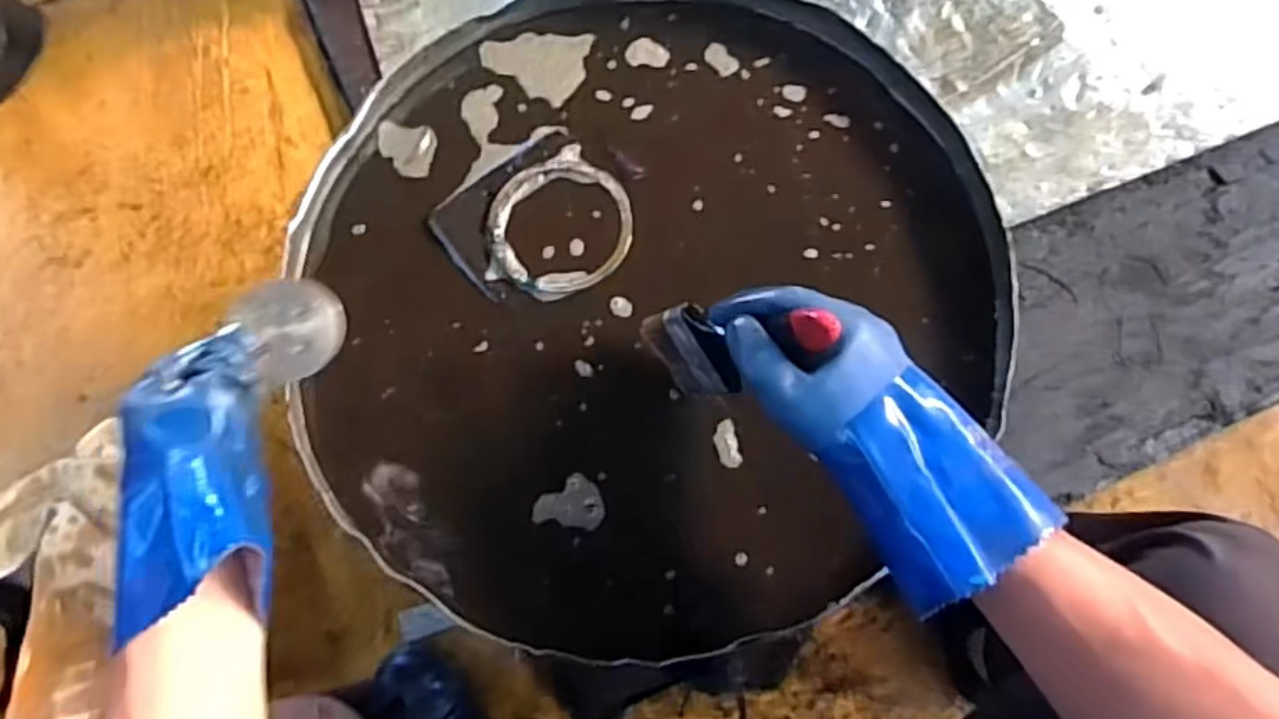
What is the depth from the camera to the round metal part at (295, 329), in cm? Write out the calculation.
Edge pixels: (247, 349), (345, 312)
True span across the view ≈ 7.1 cm
Apparent span = √((345 − 247)² + (349 − 312)²) = 105 px
Focal length ≈ 790 px
Depth = focal length × true span / apparent span = 790 × 7.1 / 105 = 53.4 cm
